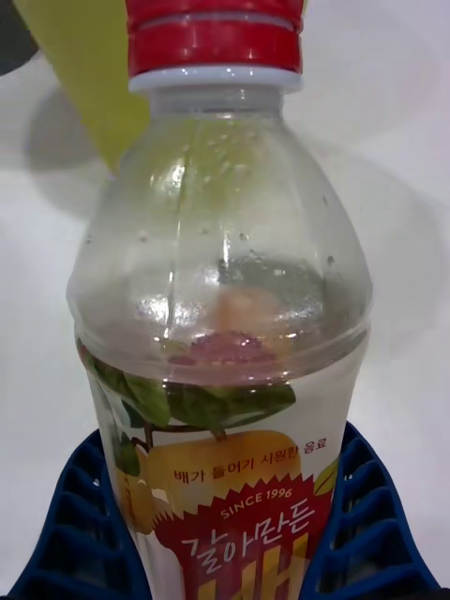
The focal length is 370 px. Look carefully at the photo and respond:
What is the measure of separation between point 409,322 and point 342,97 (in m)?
0.262

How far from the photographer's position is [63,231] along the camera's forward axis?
1.140 feet

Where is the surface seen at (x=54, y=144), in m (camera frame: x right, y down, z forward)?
(-0.175, -0.167, 0.384)

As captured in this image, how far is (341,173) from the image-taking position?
14.59 inches

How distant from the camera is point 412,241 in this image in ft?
1.128

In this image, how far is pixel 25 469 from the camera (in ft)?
0.883

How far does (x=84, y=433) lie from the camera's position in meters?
0.280

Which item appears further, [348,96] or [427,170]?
[348,96]

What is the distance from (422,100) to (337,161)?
135 millimetres

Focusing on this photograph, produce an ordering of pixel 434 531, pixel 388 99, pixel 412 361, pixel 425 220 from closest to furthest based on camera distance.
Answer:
1. pixel 434 531
2. pixel 412 361
3. pixel 425 220
4. pixel 388 99

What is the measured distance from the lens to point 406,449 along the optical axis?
0.281 metres

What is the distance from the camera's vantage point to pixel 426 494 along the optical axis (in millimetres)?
270

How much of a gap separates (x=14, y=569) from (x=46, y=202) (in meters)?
0.301

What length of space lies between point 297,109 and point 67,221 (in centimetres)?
27.2

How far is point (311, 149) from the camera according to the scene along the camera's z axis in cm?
38.1

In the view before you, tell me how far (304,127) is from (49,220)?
279mm

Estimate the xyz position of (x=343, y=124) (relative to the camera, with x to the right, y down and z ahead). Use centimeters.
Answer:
(13.2, -19.2, 39.2)

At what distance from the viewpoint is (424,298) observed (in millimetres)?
324

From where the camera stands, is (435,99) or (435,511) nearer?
(435,511)

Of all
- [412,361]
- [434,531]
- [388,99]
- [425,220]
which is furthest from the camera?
[388,99]

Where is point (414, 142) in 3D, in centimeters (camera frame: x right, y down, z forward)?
(20.5, -17.0, 38.5)

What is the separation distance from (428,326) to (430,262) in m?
0.062

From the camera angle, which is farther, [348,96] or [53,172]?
[348,96]
